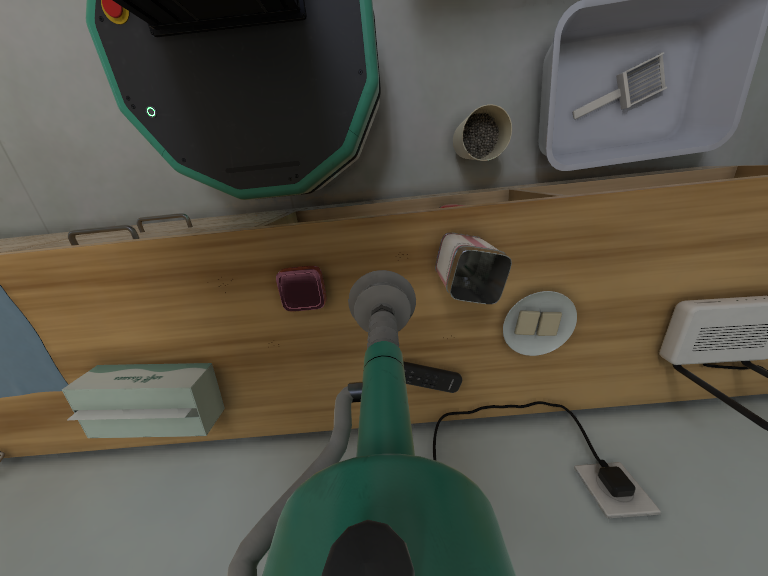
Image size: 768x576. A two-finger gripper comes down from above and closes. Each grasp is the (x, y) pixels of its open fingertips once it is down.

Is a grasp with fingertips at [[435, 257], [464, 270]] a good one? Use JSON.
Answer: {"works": true}

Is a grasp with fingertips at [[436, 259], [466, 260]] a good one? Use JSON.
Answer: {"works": true}

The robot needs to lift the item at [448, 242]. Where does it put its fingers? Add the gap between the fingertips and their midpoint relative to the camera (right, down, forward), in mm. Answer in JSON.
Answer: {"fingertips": [[435, 245], [467, 268]], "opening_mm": 60, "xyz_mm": [97, -44, 410]}

